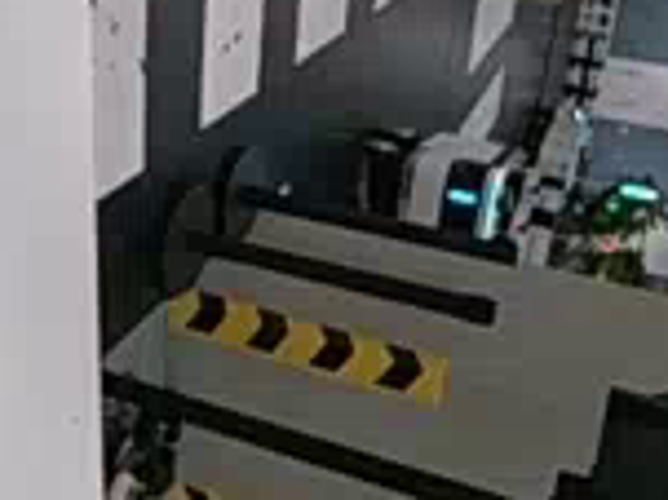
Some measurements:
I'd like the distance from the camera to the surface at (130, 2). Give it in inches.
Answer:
83.9in.
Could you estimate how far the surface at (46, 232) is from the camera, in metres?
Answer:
0.635m.
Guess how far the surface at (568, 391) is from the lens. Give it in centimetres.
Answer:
262.4cm.
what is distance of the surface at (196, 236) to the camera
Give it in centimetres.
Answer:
267.3cm.
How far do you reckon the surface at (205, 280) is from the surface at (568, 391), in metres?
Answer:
1.057m.
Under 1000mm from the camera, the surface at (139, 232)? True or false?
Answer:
False.
